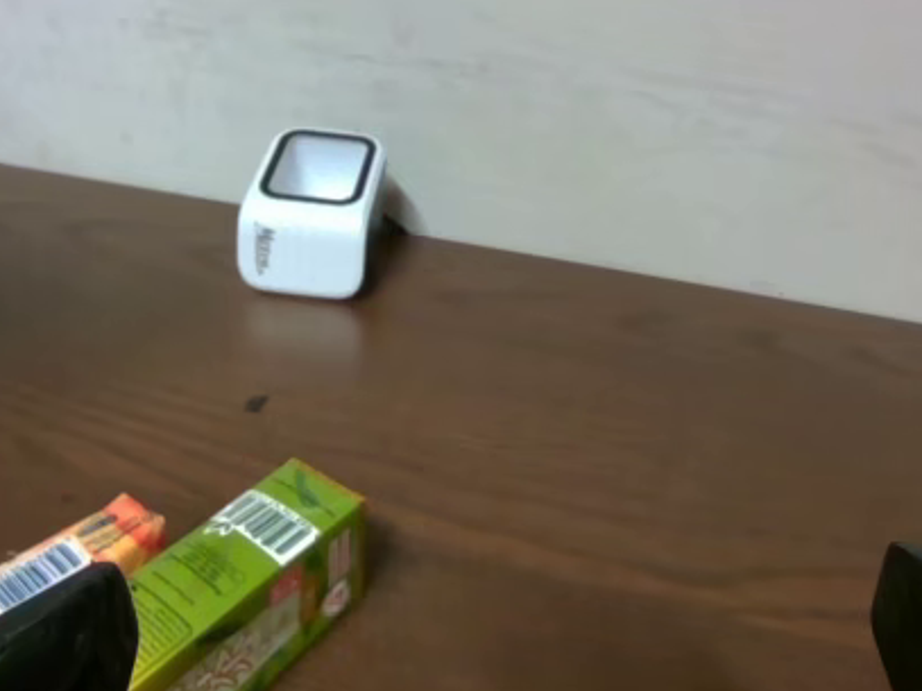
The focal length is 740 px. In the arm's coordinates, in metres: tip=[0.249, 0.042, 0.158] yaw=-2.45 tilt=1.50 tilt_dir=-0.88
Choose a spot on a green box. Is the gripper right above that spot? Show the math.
Green box: at (248, 590)
Going straight down, the gripper lands: below the image
Error right in the image ≈ -0.067 m
Error up in the image ≈ 0.097 m
Image right, in the arm's axes = (cos(yaw), sin(yaw)) = (cos(-2.45), sin(-2.45)) = (-0.770, -0.638)
Image up, in the arm's axes = (-sin(yaw), cos(yaw)) = (0.638, -0.770)
Move = error right * image right + error up * image up = -0.067 * (-0.770, -0.638) + 0.097 * (0.638, -0.770) = (0.113, -0.032) m
Goal = tip + move = (0.249, 0.042) + (0.113, -0.032) = (0.362, 0.010) m
Length of the move = sqrt(0.113^2 + (-0.032)^2) = 0.117 m
Lined up (within 0.02 m)? 0.117 >= 0.02, so no
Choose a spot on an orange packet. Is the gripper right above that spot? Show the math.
Orange packet: at (116, 535)
Going straight down, the gripper lands: below the image
Error right in the image ≈ -0.116 m
Error up in the image ≈ 0.116 m
Image right, in the arm's axes = (cos(yaw), sin(yaw)) = (cos(-2.45), sin(-2.45)) = (-0.770, -0.638)
Image up, in the arm's axes = (-sin(yaw), cos(yaw)) = (0.638, -0.770)
Move = error right * image right + error up * image up = -0.116 * (-0.770, -0.638) + 0.116 * (0.638, -0.770) = (0.163, -0.015) m
Goal = tip + move = (0.249, 0.042) + (0.163, -0.015) = (0.412, 0.027) m
Length of the move = sqrt(0.163^2 + (-0.015)^2) = 0.164 m
Lined up (within 0.02 m)? 0.164 >= 0.02, so no
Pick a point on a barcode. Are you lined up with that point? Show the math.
Barcode: at (55, 558)
Going straight down, the gripper lands: below the image
Error right in the image ≈ -0.129 m
Error up in the image ≈ 0.102 m
Image right, in the arm's axes = (cos(yaw), sin(yaw)) = (cos(-2.45), sin(-2.45)) = (-0.770, -0.638)
Image up, in the arm's axes = (-sin(yaw), cos(yaw)) = (0.638, -0.770)
Move = error right * image right + error up * image up = -0.129 * (-0.770, -0.638) + 0.102 * (0.638, -0.770) = (0.164, 0.004) m
Goal = tip + move = (0.249, 0.042) + (0.164, 0.004) = (0.413, 0.046) m
Length of the move = sqrt(0.164^2 + 0.004^2) = 0.164 m
Lined up (within 0.02 m)? 0.164 >= 0.02, so no
